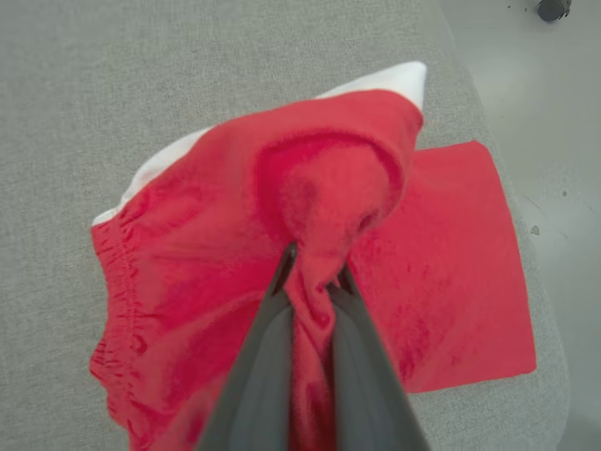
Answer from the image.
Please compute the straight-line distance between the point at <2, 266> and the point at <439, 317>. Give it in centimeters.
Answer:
Approx. 26.9 centimeters
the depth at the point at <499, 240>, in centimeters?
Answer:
Approx. 19.5 centimeters
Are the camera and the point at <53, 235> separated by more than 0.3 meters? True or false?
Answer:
False
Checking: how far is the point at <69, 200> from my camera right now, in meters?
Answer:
Approx. 0.192 meters
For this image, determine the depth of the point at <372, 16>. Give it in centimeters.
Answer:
Approx. 23.7 centimeters
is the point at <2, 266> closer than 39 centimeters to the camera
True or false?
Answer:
True
